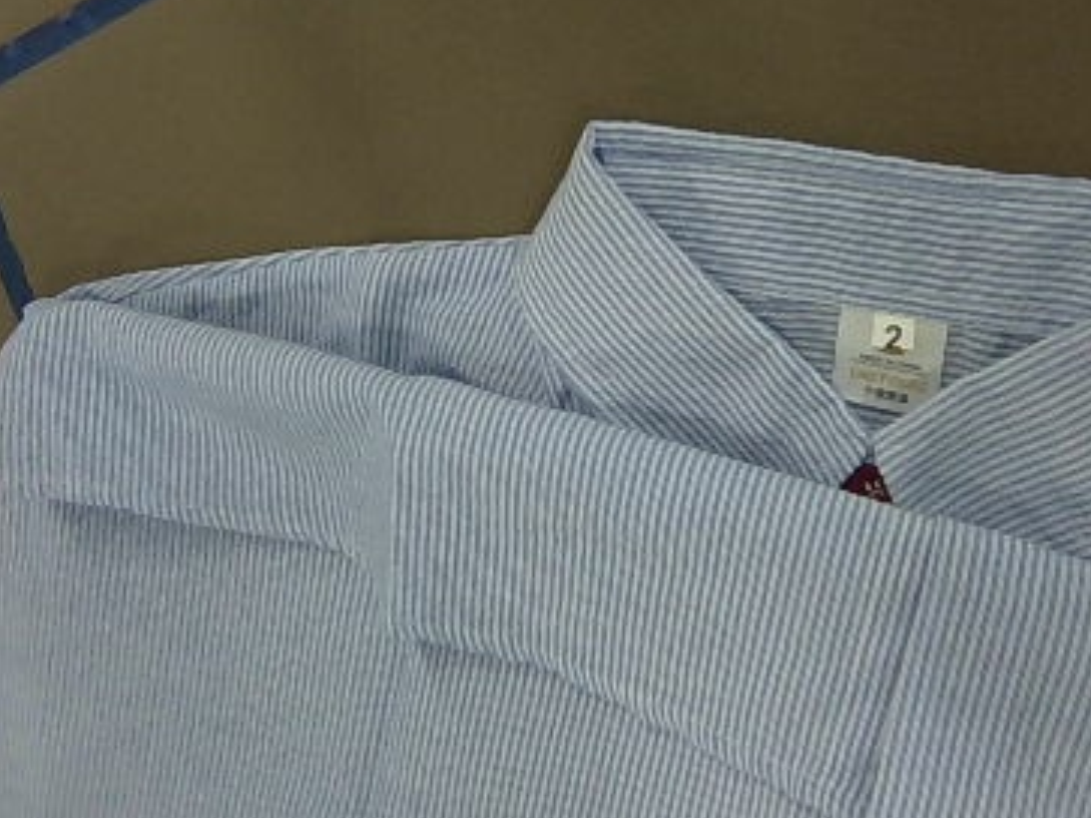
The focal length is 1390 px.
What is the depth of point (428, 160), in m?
0.366
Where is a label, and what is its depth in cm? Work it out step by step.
Location: (888, 359)
Edge pixels: (837, 353), (938, 367)
Span in the image = √((938 − 837)² + (367 − 353)²) = 102 px
True span ≈ 2.4 cm
Distance = focal length × true span ÷ span in the image = 1390 × 2.4 ÷ 102 = 32.7 cm
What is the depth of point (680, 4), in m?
0.336
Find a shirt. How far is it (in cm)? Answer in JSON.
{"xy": [467, 672], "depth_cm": 37.4}
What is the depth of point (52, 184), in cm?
41.3
